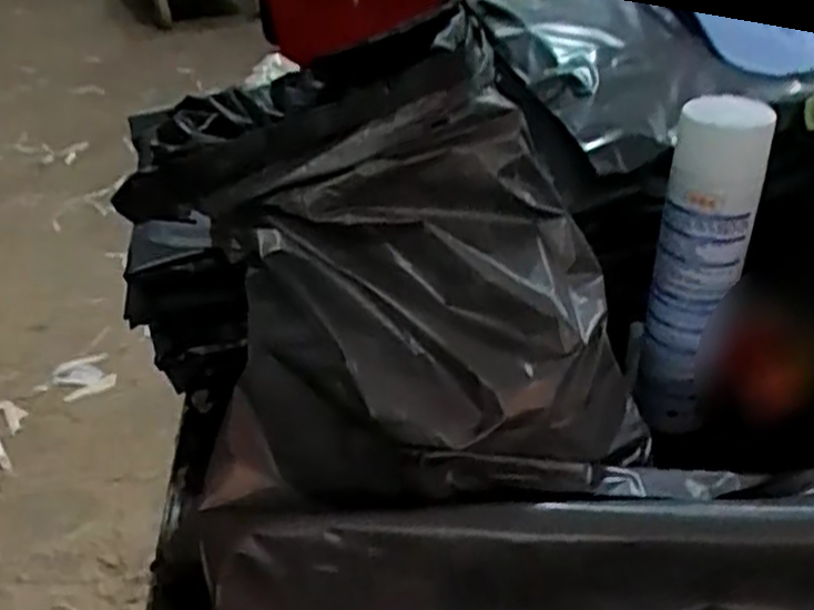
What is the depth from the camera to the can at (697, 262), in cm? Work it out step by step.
Edge pixels: (732, 94), (665, 431)
Physical size parallel to the image plane ≈ 26.9 cm
Apparent size = √((732 - 665)² + (431 - 94)²) = 344 px
Focal length ≈ 830 px
Depth = focal length · physical size / apparent size = 830 · 26.9 / 344 = 64.9 cm
